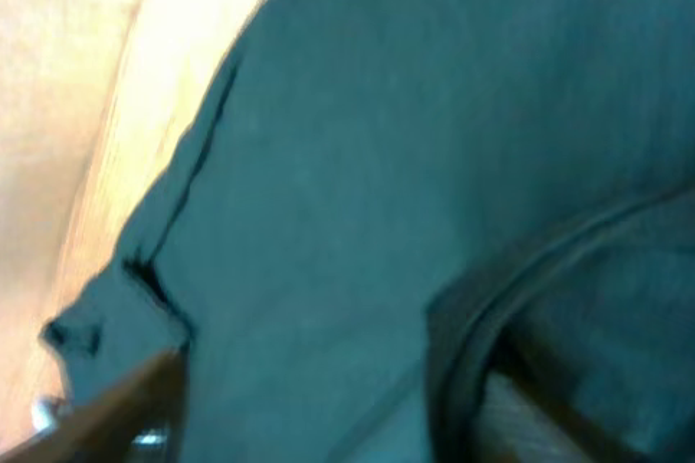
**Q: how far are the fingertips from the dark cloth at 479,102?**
13.1 cm from the fingertips.

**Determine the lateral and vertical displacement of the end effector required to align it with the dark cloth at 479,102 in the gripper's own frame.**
The gripper should go 6.1 cm to the right and 3.1 cm up.

